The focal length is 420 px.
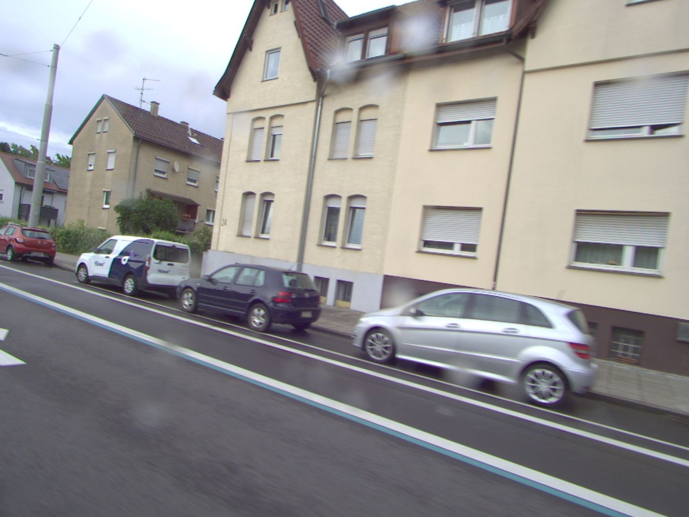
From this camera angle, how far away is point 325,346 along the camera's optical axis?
8.88 metres

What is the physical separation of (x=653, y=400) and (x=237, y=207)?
51.5 feet

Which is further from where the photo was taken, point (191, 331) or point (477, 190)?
point (477, 190)

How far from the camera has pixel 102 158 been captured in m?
30.7

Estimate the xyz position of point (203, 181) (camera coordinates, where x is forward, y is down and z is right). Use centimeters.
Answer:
(3347, -589, -1127)

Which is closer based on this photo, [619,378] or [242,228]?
[619,378]

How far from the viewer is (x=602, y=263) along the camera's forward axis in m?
11.4

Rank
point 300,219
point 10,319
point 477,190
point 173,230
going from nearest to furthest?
1. point 10,319
2. point 477,190
3. point 300,219
4. point 173,230

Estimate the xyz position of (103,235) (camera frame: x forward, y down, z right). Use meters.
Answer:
(24.22, -1.29, -14.11)

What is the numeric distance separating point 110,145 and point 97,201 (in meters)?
4.06

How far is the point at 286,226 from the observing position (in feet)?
55.9

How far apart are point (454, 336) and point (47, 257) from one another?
19.1 m

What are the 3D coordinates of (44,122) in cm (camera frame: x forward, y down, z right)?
(2324, -735, -1686)

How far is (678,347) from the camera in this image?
10.0 m

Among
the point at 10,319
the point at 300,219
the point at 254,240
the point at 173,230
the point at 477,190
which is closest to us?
the point at 10,319

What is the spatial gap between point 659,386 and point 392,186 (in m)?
8.93

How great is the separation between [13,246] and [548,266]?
20709 millimetres

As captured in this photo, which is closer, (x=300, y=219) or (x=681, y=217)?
(x=681, y=217)

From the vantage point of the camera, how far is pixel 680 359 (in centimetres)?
999

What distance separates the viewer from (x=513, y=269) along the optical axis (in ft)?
39.7

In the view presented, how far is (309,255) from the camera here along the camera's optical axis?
16.5 m

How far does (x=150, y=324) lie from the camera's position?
27.2ft

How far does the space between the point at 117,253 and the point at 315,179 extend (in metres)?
7.52
